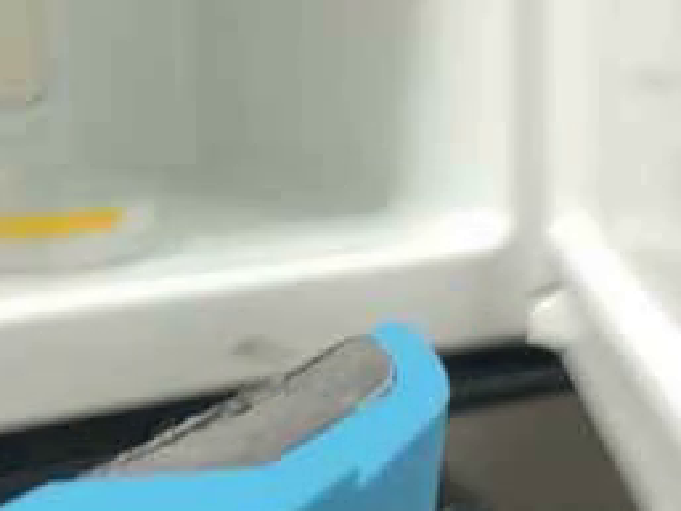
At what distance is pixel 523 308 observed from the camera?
412 millimetres

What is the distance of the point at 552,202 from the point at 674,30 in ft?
0.346

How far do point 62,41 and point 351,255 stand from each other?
27.2cm

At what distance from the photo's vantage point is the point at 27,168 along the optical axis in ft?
1.941

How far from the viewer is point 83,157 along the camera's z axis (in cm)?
60.1

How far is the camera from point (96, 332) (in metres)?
0.339

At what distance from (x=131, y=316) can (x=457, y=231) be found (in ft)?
0.411

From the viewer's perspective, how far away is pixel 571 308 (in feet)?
1.284

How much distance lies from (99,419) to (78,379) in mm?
18

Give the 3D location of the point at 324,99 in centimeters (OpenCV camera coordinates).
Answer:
(-0.7, -6.7, 50.8)

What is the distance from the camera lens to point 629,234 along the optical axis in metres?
0.355

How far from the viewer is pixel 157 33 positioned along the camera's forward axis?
0.604m

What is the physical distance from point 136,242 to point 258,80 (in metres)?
0.193

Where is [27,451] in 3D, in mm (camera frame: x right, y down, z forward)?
(-89, 56, 337)

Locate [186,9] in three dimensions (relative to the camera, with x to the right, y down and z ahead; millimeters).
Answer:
(-79, -127, 608)

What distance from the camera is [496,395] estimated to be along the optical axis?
0.402 m

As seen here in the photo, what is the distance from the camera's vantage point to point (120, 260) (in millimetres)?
376
